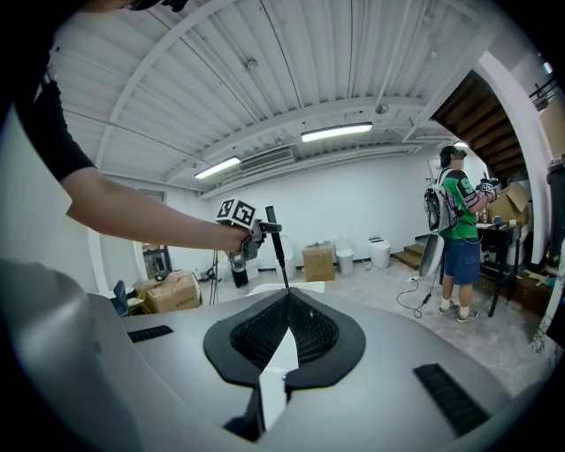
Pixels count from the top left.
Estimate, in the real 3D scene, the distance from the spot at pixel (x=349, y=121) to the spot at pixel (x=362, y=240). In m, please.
about 2.550 m

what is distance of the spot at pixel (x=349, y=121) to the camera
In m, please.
about 1.883 m

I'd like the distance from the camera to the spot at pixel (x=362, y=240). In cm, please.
about 287.6 cm

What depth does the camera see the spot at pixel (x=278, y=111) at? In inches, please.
about 65.0 in

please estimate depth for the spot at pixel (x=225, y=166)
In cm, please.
about 245.8 cm

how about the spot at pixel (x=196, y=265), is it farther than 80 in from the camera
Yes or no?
yes

